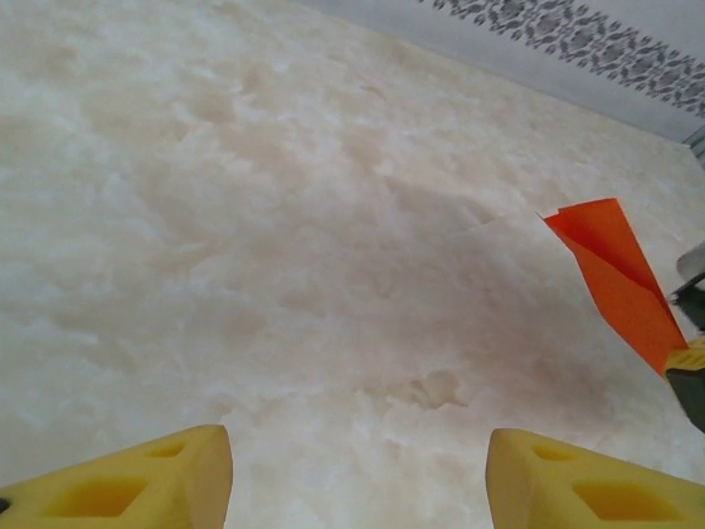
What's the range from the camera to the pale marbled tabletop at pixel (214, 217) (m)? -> 0.343 meters
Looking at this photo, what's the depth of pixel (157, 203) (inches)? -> 13.0 inches
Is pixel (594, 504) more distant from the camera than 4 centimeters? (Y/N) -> Y
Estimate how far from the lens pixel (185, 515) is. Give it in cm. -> 7.2 centimeters
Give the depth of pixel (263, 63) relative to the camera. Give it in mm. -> 455 millimeters
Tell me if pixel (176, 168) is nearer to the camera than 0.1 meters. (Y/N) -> N
